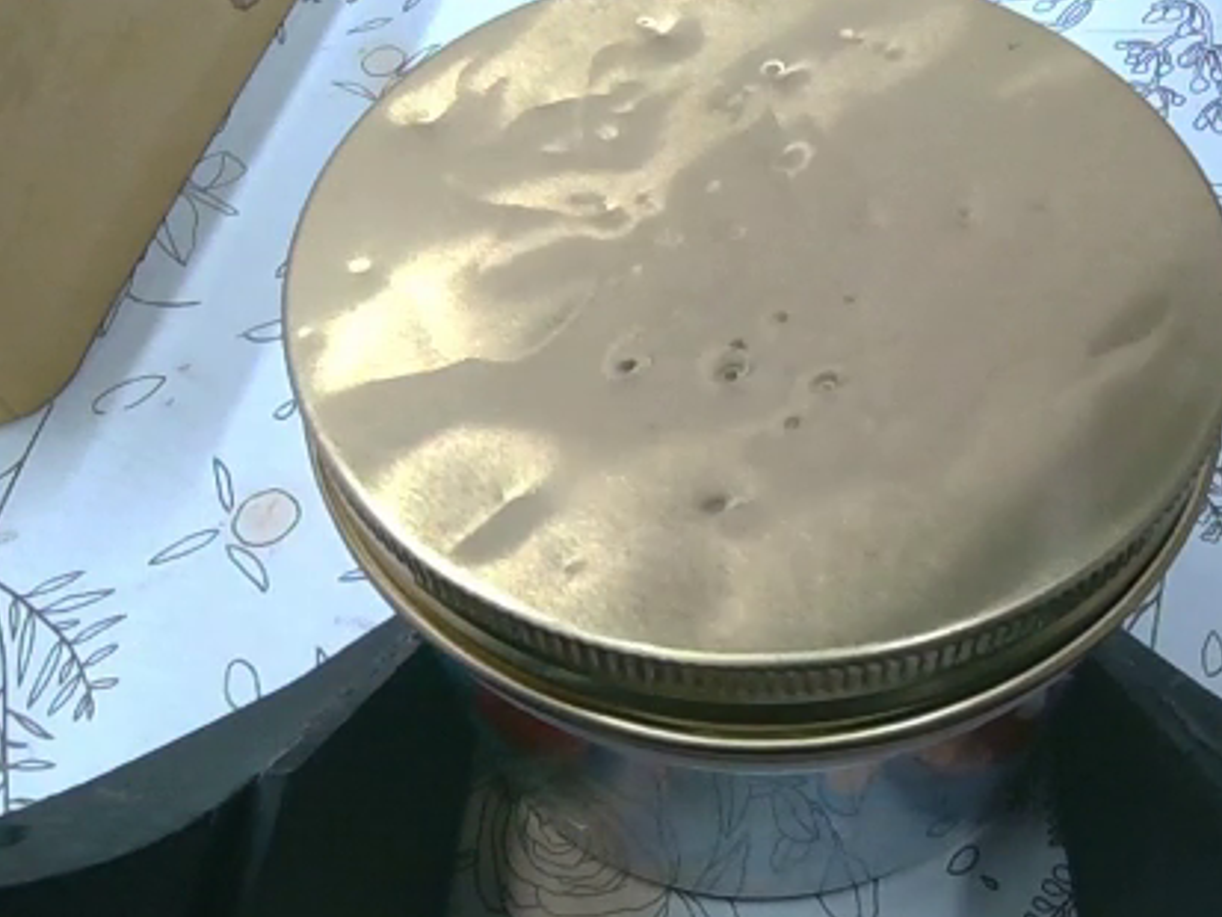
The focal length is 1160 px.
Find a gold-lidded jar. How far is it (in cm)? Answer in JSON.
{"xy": [767, 320], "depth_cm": 9.5}
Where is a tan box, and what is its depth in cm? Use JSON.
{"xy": [31, 137], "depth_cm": 16.0}
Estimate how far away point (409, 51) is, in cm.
21.6
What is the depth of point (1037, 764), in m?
0.14
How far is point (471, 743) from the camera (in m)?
0.14
